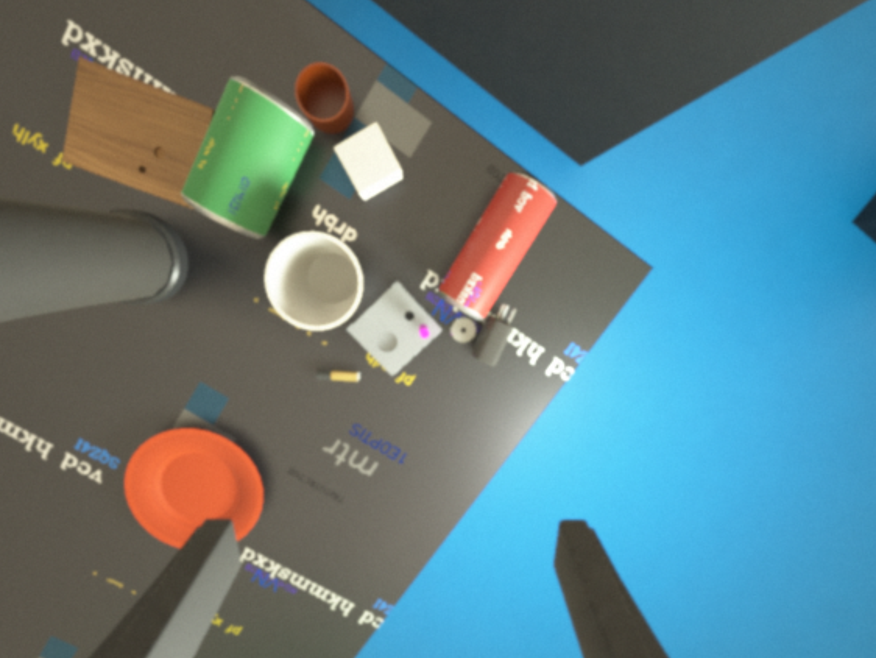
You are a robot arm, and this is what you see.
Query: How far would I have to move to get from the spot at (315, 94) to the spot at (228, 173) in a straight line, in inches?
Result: 5
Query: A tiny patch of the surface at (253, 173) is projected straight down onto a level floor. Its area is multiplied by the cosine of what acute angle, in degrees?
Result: 32
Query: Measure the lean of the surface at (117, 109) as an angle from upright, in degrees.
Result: 90
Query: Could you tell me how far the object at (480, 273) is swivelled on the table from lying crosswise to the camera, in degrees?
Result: 59
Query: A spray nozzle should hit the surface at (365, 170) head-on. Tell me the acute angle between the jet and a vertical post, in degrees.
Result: 0
